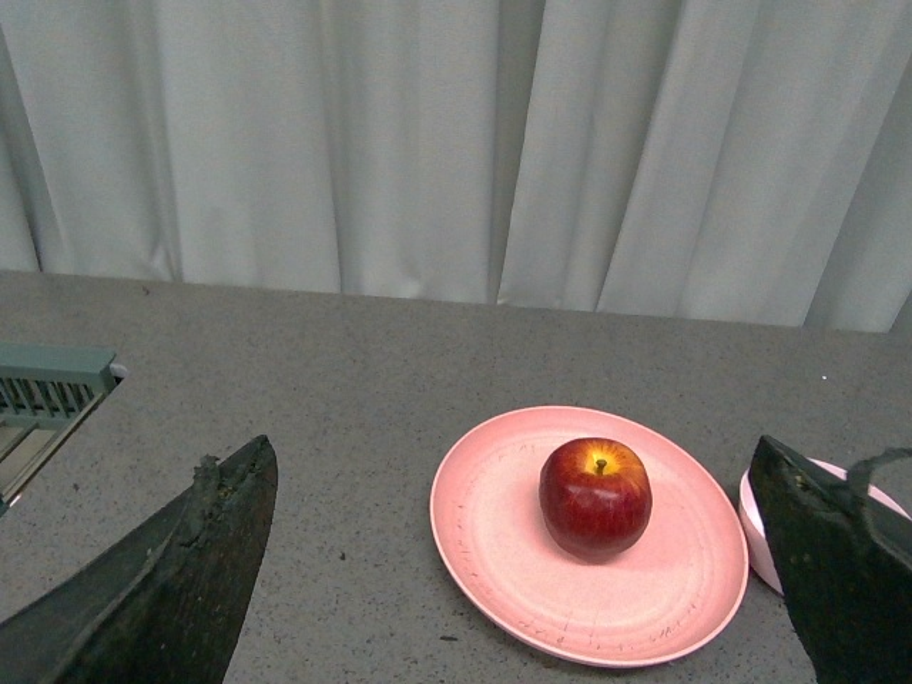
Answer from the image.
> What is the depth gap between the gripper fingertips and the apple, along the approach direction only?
~0.192 m
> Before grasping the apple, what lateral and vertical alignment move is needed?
0.080 m right, then 0.201 m down
